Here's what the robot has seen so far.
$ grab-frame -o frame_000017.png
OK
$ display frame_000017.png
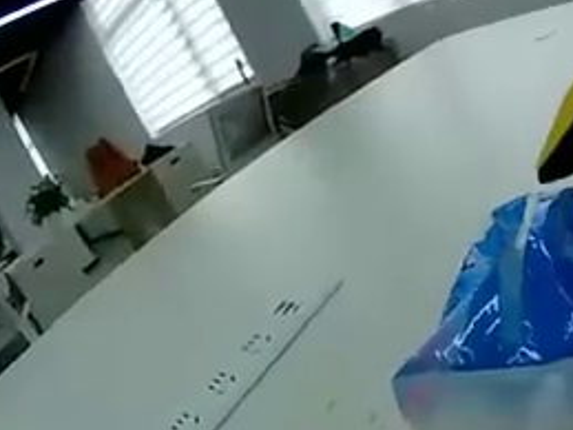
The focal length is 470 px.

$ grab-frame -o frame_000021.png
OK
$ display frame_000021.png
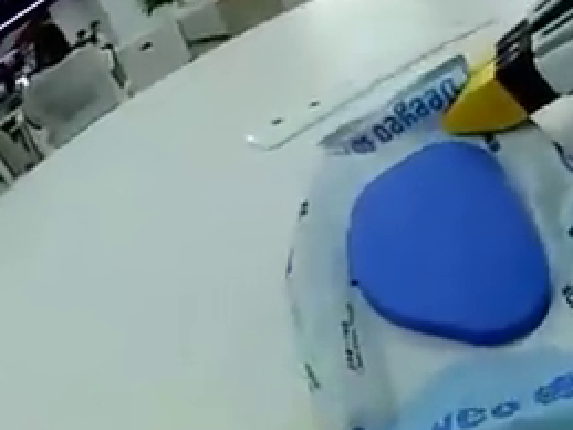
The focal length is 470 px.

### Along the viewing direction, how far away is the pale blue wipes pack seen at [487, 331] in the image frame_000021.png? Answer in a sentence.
It's about 0.133m away.

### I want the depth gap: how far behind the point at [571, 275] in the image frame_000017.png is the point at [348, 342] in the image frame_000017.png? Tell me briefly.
Just about 0.144m.

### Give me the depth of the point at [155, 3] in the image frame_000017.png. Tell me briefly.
Roughly 3.381m.

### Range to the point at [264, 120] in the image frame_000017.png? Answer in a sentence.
I'd estimate 2.506m.

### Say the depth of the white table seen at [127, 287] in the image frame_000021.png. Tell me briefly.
0.291m.

